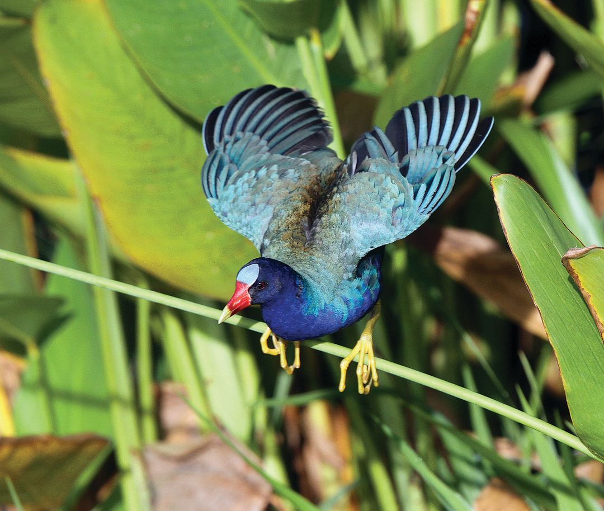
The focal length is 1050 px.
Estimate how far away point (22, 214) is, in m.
1.270
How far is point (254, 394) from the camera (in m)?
1.243
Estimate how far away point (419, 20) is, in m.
1.245
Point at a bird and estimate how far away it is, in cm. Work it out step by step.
Location: (326, 205)
Opposite edges: (220, 321), (430, 97)
Size in pixels = √((430 − 220)² + (321 − 97)²) = 307 px
Real size ≈ 28.0 cm
Depth = focal length × real size ÷ size in pixels = 1050 × 28.0 ÷ 307 = 95.8 cm
